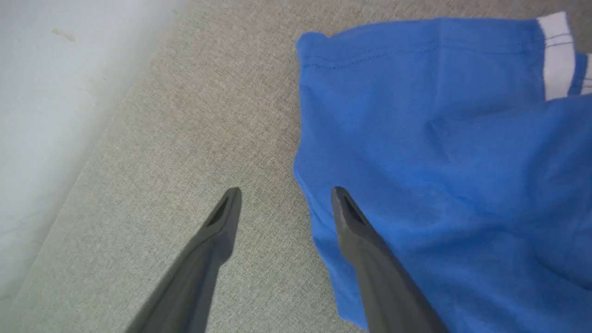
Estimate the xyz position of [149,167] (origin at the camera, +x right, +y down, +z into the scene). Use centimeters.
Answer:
(-11.7, 0.6, 17.9)

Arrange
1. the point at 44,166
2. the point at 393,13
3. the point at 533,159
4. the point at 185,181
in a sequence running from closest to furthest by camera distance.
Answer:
1. the point at 533,159
2. the point at 393,13
3. the point at 185,181
4. the point at 44,166

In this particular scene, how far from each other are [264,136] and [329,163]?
0.052 meters

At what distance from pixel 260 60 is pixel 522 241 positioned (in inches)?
7.47

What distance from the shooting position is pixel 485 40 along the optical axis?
12.3 centimetres

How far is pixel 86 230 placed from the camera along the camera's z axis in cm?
19.2

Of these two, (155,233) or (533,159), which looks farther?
(155,233)

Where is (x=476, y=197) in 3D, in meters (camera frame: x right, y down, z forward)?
(0.093, 0.020, 0.114)

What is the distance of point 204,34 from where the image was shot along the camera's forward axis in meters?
0.177

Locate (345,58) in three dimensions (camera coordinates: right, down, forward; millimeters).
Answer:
(30, -62, 136)

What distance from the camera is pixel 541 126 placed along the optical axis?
0.101 m

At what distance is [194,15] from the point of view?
0.182m

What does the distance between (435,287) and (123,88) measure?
0.376 m

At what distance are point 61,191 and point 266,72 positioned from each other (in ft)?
1.146

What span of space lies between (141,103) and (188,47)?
62 mm

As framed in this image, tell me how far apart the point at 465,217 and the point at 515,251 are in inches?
1.21

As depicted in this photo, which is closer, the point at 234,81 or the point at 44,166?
the point at 234,81

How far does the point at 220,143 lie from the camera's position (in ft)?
0.542

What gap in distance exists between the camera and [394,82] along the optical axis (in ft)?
0.430

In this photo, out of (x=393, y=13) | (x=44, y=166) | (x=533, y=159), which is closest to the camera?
(x=533, y=159)

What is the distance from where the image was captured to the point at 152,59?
0.191 meters

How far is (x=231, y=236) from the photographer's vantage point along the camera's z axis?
0.089m

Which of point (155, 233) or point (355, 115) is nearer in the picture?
point (355, 115)
